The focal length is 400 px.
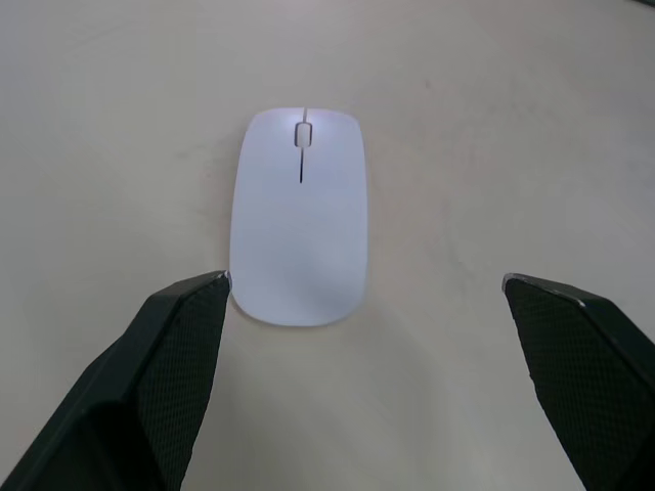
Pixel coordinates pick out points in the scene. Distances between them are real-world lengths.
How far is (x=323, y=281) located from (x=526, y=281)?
0.088m

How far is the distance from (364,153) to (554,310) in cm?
14.0

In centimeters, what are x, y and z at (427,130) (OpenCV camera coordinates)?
(5.2, -6.0, 21.2)

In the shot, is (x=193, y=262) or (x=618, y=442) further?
(x=193, y=262)

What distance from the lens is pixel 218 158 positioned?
0.662 ft

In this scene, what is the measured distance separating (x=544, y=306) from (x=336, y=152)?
0.420 ft

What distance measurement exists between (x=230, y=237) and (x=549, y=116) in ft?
0.589

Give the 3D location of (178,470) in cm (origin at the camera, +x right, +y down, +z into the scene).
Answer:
(-2.5, 3.8, 6.7)

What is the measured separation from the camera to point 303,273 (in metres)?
0.166

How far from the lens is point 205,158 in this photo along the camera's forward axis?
0.662 ft

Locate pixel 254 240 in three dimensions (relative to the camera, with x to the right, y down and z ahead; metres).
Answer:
(-0.032, -0.001, 0.172)

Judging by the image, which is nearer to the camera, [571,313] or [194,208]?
[571,313]

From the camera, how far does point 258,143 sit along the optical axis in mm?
189

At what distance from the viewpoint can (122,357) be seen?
0.060 m

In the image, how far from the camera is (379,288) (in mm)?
166

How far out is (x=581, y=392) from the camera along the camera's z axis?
0.071m

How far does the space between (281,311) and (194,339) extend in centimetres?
8.1

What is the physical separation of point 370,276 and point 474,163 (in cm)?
8.4

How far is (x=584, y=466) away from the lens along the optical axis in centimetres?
7.0

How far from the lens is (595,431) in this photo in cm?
6.8
